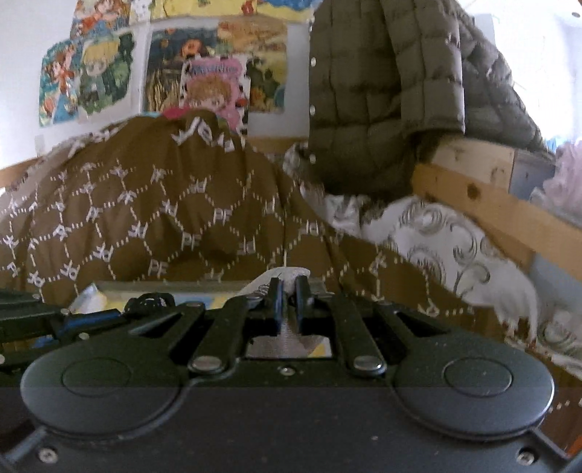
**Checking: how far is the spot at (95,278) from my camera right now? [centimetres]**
The camera is 34.2 cm from the spot at (95,278).

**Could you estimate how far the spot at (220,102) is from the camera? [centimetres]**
Close to 87.1 cm.

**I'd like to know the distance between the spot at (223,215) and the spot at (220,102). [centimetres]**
Straight line: 61.3 cm.

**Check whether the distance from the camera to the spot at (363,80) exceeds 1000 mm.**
No.

